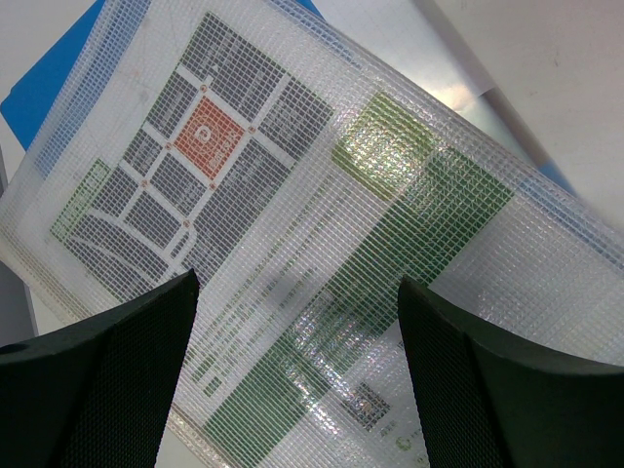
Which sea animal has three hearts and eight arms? An octopus
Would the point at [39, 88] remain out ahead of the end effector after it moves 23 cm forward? no
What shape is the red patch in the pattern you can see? The red patch is roughly square.
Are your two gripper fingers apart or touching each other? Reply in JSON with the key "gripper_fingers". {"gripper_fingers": "apart"}
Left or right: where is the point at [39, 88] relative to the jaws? left
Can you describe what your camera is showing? Two dark gripper fingers are held over a translucent, textured mesh-like sheet or pouch with a map-like pattern of grey, green and red blocks, with something blue and pale surfaces around it.
